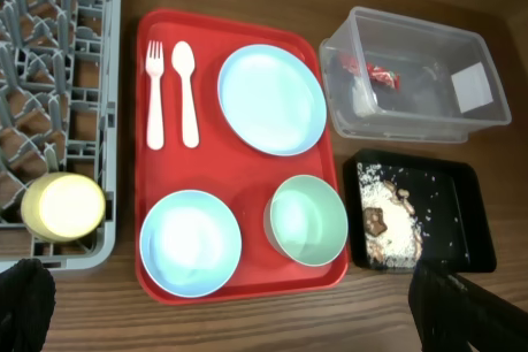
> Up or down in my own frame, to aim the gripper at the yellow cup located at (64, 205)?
Go down.
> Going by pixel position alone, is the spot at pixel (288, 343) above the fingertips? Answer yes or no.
No.
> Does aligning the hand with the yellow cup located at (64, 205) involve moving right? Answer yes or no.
No.
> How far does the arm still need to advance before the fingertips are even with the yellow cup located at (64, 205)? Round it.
That'd be 20 cm.
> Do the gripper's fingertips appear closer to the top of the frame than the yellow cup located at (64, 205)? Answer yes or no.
No.
